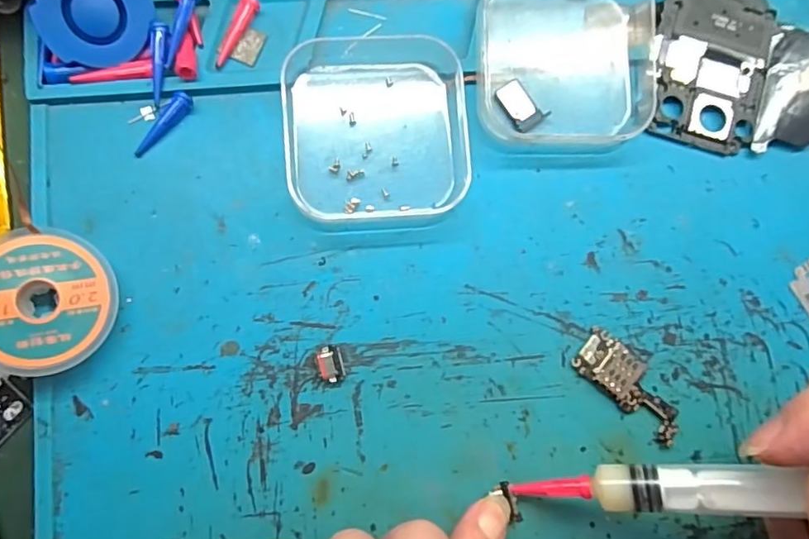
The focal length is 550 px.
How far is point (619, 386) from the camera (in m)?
0.192
